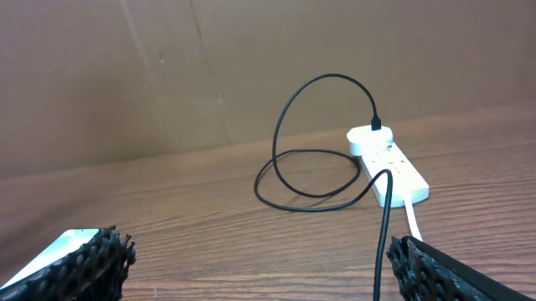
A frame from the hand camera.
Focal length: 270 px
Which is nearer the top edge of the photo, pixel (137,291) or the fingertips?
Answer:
The fingertips are closer to the top edge than pixel (137,291).
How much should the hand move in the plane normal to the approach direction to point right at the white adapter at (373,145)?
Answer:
In gripper coordinates, pointing the fingers straight at the white adapter at (373,145) calls for a shift of 6.6 inches right and 4.0 inches down.
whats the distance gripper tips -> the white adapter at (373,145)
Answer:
Measured from the fingertips, the white adapter at (373,145) is 14.9 inches away.
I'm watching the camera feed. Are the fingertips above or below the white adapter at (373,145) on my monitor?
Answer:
The fingertips appear below the white adapter at (373,145) in the camera image.
